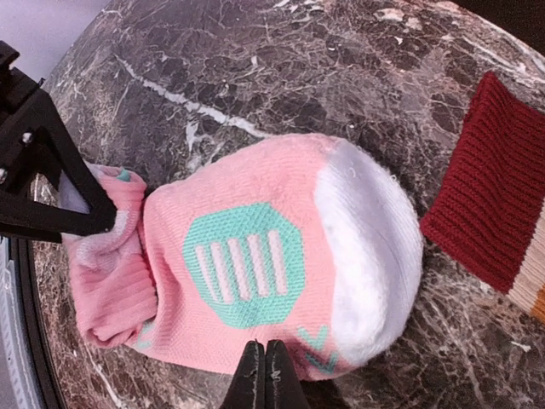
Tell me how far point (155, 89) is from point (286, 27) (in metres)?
0.10

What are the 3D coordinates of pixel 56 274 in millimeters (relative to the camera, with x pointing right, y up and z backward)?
(-167, -56, -189)

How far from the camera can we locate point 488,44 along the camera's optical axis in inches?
3.80

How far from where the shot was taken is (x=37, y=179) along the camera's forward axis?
0.26 meters

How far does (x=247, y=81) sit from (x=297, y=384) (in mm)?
145

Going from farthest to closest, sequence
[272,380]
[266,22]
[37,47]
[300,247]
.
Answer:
[37,47], [266,22], [300,247], [272,380]

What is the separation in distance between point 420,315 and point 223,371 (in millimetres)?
78

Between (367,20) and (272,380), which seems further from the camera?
(367,20)

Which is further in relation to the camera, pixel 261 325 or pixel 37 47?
pixel 37 47

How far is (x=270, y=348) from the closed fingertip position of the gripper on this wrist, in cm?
1.1

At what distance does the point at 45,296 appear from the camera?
191 millimetres

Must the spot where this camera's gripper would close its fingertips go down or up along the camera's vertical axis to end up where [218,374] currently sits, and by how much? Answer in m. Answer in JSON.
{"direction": "down", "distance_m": 0.021}

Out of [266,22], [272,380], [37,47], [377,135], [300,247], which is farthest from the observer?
[37,47]

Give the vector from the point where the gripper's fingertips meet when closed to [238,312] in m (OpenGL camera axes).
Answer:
(-0.010, 0.012, -0.011)

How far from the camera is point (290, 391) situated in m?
0.06

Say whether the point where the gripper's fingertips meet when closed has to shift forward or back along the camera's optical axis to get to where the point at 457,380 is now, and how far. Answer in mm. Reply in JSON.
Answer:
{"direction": "back", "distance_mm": 22}

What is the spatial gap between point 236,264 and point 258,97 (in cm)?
8.8

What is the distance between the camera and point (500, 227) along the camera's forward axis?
2.87 inches

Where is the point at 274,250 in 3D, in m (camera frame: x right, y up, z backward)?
(0.003, -0.015, -0.096)

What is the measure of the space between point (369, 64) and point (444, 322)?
4.52 inches

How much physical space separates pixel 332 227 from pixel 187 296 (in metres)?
0.07

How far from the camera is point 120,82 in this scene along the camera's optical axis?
22.8 cm

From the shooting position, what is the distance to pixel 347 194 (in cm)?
7.9

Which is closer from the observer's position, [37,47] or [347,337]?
[347,337]

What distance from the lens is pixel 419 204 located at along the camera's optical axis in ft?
0.32

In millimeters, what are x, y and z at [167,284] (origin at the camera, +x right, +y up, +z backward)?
(-43, -35, -120)

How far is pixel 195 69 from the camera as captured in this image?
179 millimetres
